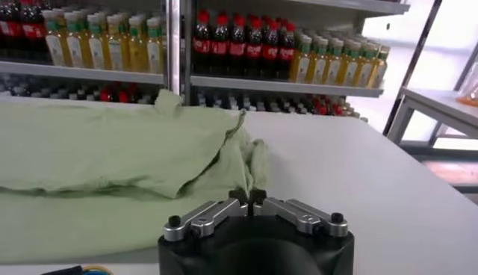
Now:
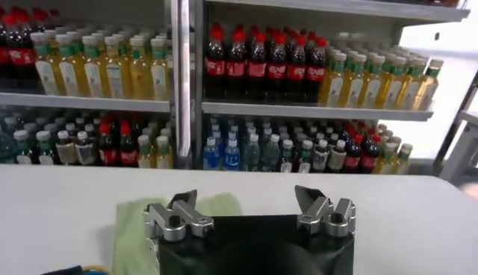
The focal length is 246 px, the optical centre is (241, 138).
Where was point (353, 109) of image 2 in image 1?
[318, 85]
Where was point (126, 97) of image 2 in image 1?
[125, 69]
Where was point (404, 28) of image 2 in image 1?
[365, 20]
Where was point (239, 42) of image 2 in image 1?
[222, 25]
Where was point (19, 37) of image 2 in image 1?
[31, 14]
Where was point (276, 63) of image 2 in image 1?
[253, 44]
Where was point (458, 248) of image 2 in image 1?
[348, 146]
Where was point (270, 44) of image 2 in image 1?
[249, 28]
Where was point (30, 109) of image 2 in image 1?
[36, 81]
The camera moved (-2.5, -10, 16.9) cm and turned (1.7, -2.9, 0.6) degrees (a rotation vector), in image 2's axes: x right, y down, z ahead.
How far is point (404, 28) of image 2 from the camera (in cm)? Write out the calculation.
Same point in image 1: (365, 20)
Lens distortion: small
Corrected for the turn = (365, 20) rotated by (-1.7, 2.9, -0.6) degrees = (378, 24)
Shift in x = 378 - 404 = -26 px
Pixels from centre = 378 - 241 = 137 px
Depth = (focal length × move right - pixels from centre × move ahead) / shift = (246 × (-2.5) - 137 × 16.9) / (-26) = (-615 - 2315.3) / (-26) = -2930.3 / (-26) = 112.7 cm
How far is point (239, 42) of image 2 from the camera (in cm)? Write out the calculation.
Same point in image 1: (222, 25)
Lens distortion: small
Corrected for the turn = (222, 25) rotated by (-1.7, 2.9, -0.6) degrees = (234, 34)
Shift in y = 34 - 42 = -8 px, too small to triangulate
Depth ≈ 81.7 cm
